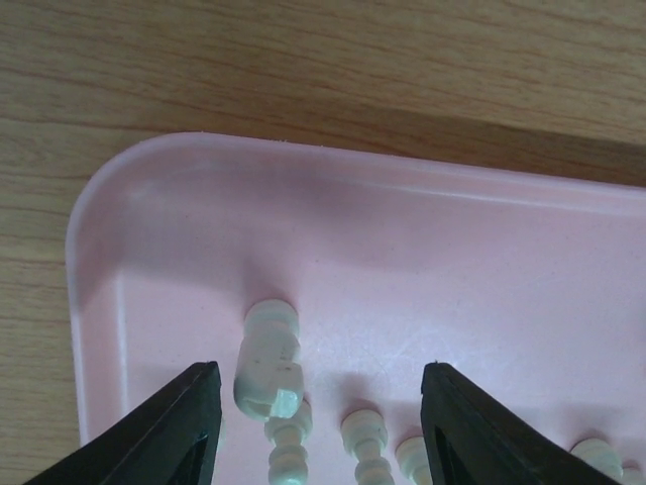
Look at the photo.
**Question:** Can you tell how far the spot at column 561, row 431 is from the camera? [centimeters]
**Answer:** The spot at column 561, row 431 sits about 14.6 cm away.

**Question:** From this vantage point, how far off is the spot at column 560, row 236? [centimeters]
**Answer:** Around 12.0 cm.

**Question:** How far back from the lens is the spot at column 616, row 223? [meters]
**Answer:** About 0.120 m.

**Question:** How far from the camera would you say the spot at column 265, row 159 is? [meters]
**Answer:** Somewhere near 0.101 m.

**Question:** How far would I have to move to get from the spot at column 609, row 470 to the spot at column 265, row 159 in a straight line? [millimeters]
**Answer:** Somewhere around 160 mm.

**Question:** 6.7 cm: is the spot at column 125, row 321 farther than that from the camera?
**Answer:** yes

